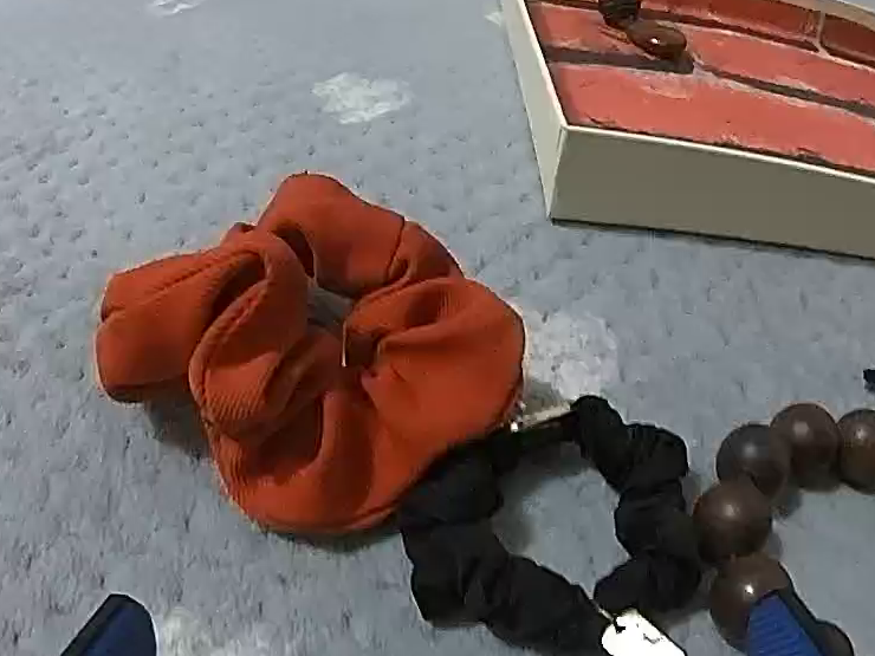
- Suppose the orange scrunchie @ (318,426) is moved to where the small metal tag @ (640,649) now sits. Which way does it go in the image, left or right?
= right
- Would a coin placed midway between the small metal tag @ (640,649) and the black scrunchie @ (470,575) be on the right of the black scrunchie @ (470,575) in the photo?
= yes
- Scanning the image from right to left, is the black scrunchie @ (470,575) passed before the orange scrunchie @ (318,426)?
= yes
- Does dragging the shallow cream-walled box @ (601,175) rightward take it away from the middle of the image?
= yes
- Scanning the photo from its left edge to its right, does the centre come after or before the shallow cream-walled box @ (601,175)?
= before
